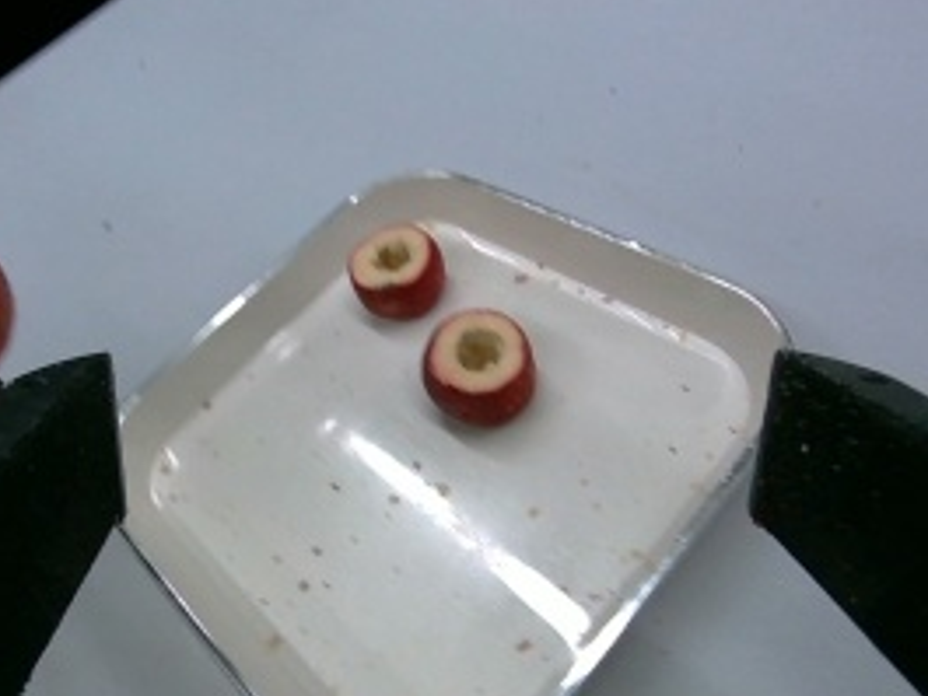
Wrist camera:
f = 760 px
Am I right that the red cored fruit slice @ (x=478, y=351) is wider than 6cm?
no

